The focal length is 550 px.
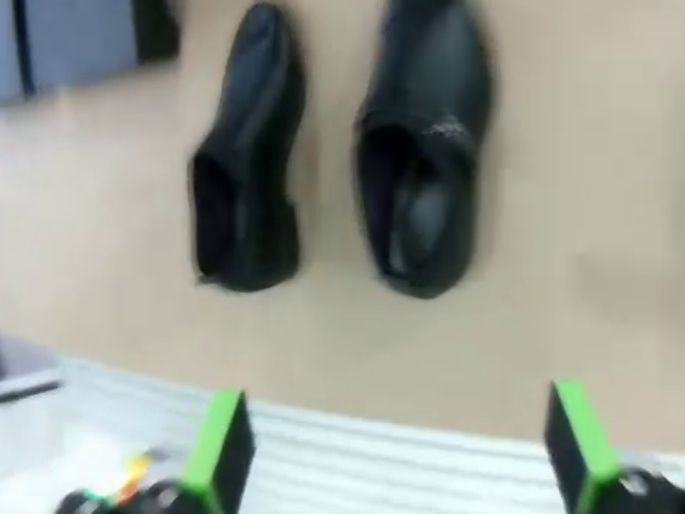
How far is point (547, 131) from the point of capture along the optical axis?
1.298 ft

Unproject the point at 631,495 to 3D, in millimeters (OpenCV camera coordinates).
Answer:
(53, 45, 87)

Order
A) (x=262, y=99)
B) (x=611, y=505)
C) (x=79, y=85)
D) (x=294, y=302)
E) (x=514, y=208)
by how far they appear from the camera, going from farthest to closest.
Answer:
1. (x=79, y=85)
2. (x=294, y=302)
3. (x=262, y=99)
4. (x=514, y=208)
5. (x=611, y=505)

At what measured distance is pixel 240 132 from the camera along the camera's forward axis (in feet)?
1.425

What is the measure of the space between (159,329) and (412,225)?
36.3 centimetres

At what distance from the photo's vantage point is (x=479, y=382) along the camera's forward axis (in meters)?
0.440

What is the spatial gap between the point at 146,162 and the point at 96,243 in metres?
0.136

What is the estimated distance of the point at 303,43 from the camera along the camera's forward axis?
1.602 feet

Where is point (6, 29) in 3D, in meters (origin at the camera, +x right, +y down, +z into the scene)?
(-0.460, -0.297, 0.601)

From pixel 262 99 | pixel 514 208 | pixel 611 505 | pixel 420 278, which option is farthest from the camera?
pixel 262 99

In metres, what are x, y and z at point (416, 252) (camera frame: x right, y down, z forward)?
(0.049, -0.003, 0.364)

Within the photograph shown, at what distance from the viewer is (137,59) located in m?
0.512

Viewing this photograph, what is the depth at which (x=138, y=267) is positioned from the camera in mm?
613

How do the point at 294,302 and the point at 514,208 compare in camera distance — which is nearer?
the point at 514,208

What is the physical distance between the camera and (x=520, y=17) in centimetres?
39.5

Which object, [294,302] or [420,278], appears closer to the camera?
[420,278]

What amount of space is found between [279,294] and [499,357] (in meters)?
0.213

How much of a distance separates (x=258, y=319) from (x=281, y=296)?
0.122 ft

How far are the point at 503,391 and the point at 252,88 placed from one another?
33.3cm

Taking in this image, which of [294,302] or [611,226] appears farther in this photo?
[294,302]

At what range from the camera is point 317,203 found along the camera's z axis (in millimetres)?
495

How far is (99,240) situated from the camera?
645 mm

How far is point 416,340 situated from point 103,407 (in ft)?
2.214
